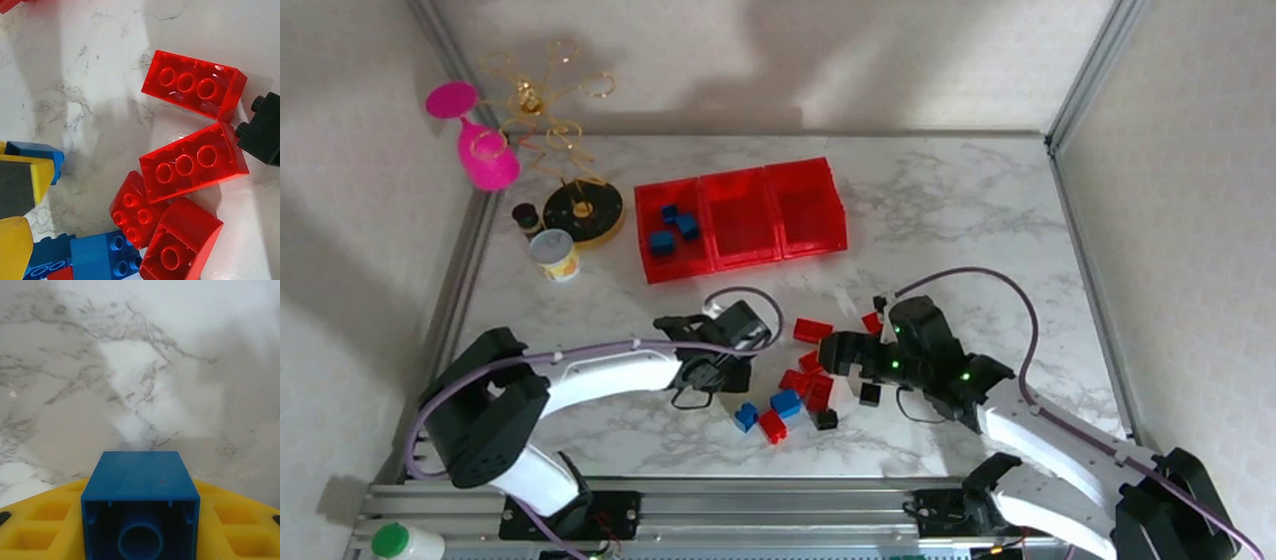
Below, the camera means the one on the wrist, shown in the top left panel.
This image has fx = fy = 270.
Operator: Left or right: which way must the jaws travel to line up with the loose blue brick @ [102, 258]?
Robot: left
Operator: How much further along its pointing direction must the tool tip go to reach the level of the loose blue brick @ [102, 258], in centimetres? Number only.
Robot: 5.8
